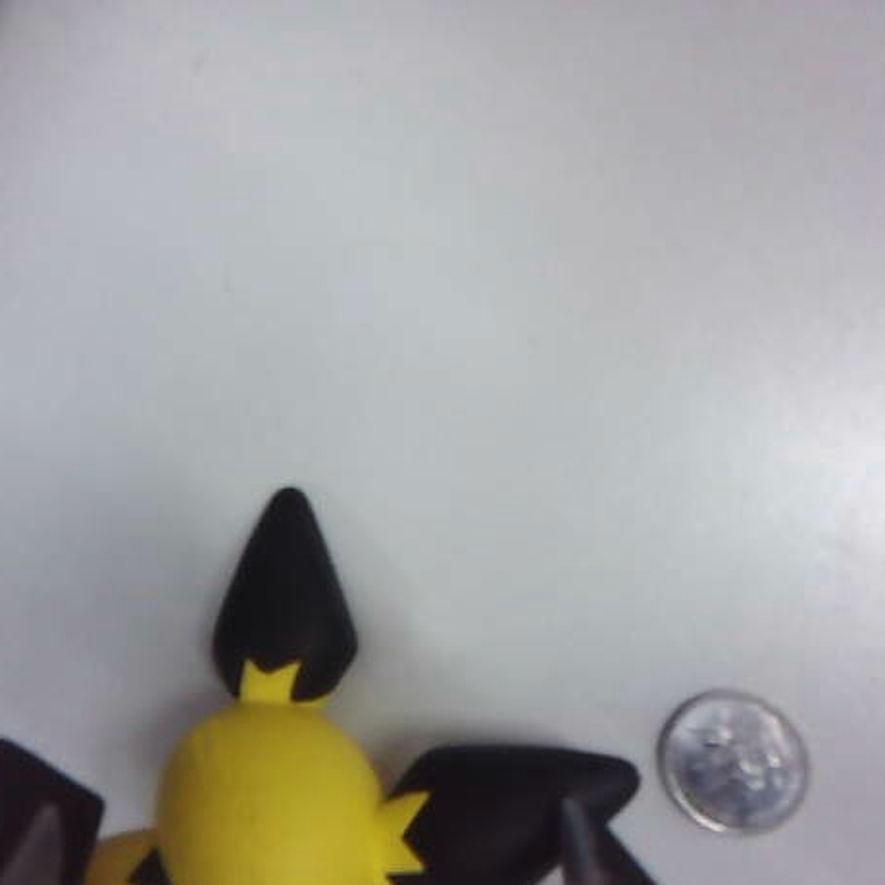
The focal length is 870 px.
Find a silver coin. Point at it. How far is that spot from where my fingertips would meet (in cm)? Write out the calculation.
Where the fingertips would meet: pixel (304, 814), depth ≈ 9.5 cm
Silver coin: pixel (737, 762), depth ≈ 11.5 cm
Ahead = object depth − fingertip depth = 11.5 − 9.5 = 2.0 cm
Right of the fingertips ≈ 5.5 cm
Down from the fingertips ≈ 0.1 cm
Total distance = √(ahead² + right² + down²) = √(2.0² + 5.5² + 0.1²) = 5.9 cm
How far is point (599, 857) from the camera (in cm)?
8.7
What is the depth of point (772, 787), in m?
0.114
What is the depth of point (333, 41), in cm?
13.8
